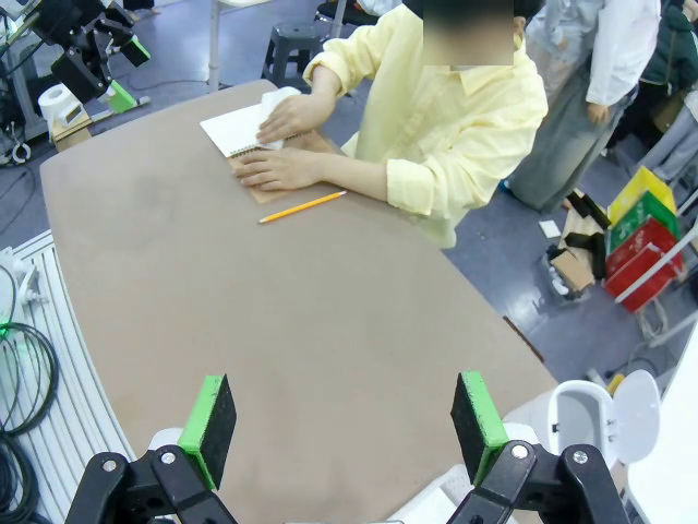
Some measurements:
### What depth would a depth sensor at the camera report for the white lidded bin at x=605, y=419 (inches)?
17.3 inches.

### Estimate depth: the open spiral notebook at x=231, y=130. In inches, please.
The open spiral notebook at x=231, y=130 sits about 30.9 inches away.

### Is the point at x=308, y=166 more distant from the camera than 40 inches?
no

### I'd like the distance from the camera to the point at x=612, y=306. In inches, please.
Its depth is about 77.0 inches.

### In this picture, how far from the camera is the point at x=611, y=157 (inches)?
It's 118.2 inches away.

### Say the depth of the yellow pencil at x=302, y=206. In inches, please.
Close to 27.5 inches.

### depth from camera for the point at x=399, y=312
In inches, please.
It's roughly 24.5 inches from the lens.

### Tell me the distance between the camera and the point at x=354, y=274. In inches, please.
25.4 inches, roughly.

